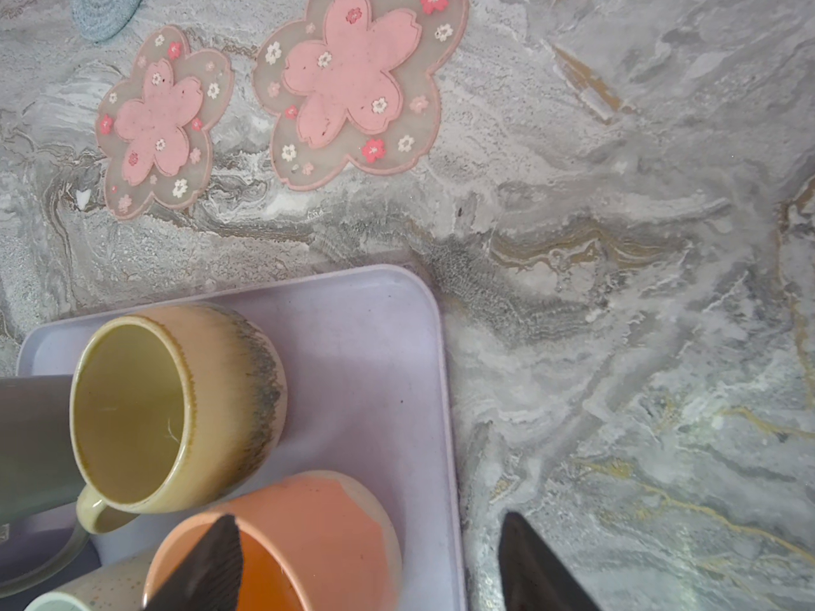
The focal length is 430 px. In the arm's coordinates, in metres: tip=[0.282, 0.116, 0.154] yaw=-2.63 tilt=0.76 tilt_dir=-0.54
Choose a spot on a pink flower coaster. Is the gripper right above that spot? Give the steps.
Pink flower coaster: at (343, 76)
Going straight down, the gripper lands at: (477, 442)
Error right in the image ≈ -0.075 m
Error up in the image ≈ 0.214 m
Image right, in the arm's axes = (cos(yaw), sin(yaw)) = (cos(-2.63), sin(-2.63)) = (-0.872, -0.490)
Image up, in the arm's axes = (-sin(yaw), cos(yaw)) = (0.490, -0.872)
Move = error right × image right + error up × image up = -0.075 × (-0.872, -0.490) + 0.214 × (0.490, -0.872) = (0.170, -0.150) m
Target = tip + move = (0.282, 0.116) + (0.170, -0.150) = (0.452, -0.034) m
Length of the move = √(0.170² + (-0.150)²) = 0.227 m
Lined up (within 0.02 m)? 0.227 ≥ 0.02, so no
